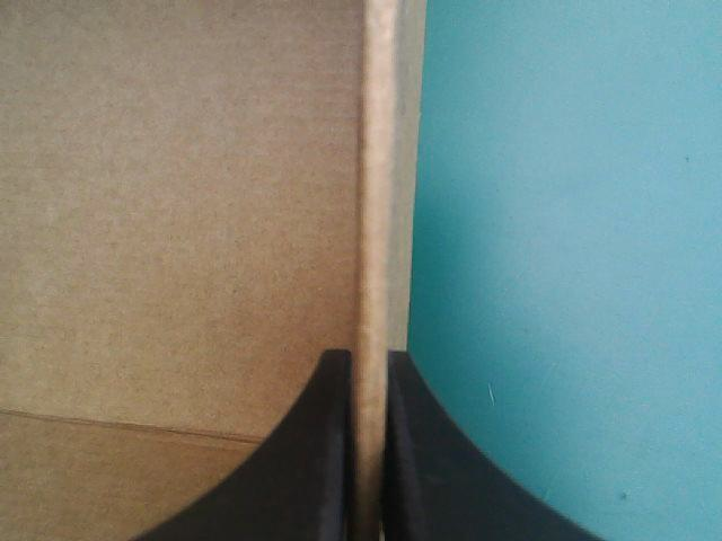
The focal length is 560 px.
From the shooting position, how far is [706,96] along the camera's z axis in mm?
295

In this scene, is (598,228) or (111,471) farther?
(598,228)

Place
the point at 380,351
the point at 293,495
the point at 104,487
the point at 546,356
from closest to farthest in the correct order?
the point at 293,495, the point at 380,351, the point at 104,487, the point at 546,356

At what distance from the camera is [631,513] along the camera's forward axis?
0.272m

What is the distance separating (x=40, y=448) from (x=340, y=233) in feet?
0.410

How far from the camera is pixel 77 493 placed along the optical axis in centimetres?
17.1

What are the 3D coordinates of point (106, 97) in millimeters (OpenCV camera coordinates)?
(-83, -48, 184)

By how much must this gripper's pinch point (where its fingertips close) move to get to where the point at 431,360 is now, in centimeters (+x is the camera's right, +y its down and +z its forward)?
(3.8, 3.2, 18.6)

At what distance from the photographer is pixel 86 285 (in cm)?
19.6

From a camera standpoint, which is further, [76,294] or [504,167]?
[504,167]

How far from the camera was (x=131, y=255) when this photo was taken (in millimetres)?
191

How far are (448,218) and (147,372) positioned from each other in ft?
0.607

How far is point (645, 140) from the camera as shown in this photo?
0.299m

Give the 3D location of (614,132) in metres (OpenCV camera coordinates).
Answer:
(0.137, -0.061, 0.303)

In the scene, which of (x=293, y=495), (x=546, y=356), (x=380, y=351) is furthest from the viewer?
(x=546, y=356)

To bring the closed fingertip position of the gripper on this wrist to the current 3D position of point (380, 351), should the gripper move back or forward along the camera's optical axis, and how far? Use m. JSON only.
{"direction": "back", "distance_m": 0.026}

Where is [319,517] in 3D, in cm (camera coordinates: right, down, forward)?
(-0.4, 3.1, 6.3)

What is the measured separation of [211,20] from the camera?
175mm

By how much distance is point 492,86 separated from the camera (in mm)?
325

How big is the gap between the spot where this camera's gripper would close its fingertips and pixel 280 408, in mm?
75

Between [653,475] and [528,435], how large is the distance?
59 millimetres

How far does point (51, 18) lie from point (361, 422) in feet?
0.553

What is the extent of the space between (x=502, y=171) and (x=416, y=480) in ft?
0.864

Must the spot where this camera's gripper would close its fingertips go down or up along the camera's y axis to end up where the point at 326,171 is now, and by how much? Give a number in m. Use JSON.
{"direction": "up", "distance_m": 0.055}

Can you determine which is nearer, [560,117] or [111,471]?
[111,471]

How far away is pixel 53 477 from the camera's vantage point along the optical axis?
0.581 feet

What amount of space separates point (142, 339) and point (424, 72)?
0.752ft
